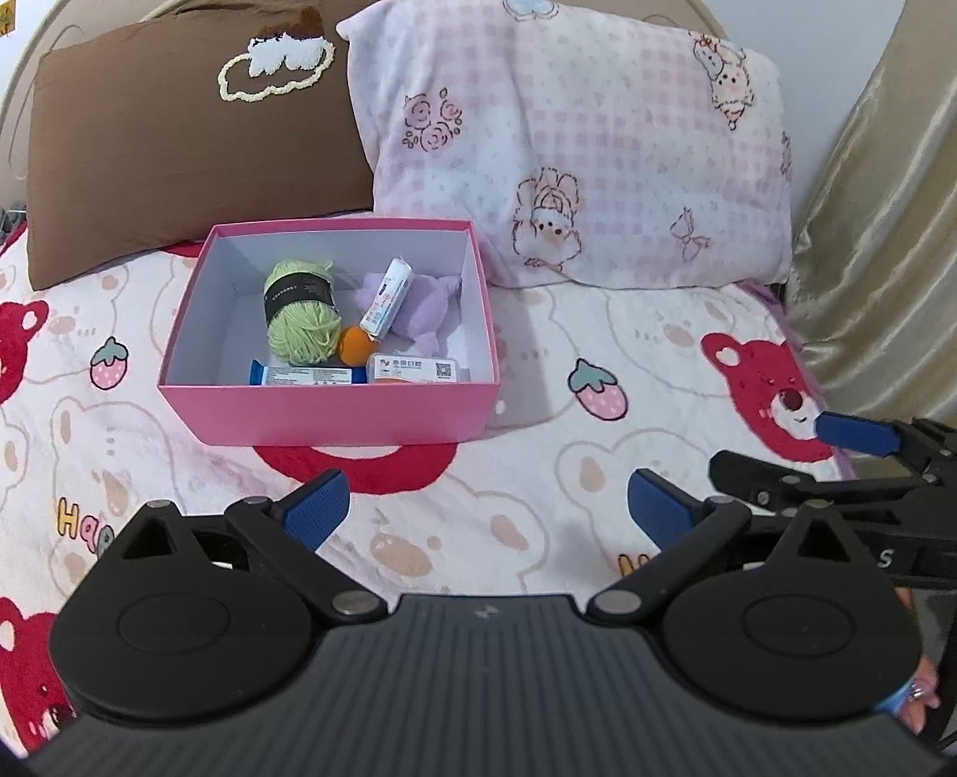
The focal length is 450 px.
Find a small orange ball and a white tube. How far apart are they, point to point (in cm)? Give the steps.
Small orange ball: at (354, 345), depth: about 43.7 cm
White tube: at (389, 296), depth: about 43.7 cm
Gap in the image plane: about 6.0 cm
Depth gap = 43.7 - 43.7 = 0.0 cm
Total distance = sqrt(gap in the image plane^2 + depth gap^2) = sqrt(6.0^2 + 0.0^2) = 6.0 cm
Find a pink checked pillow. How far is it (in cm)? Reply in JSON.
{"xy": [587, 156], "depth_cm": 50.0}
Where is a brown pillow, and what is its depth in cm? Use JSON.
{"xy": [180, 138], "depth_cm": 41.1}
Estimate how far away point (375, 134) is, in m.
0.47
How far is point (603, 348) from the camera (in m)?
0.53
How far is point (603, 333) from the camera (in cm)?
54.7
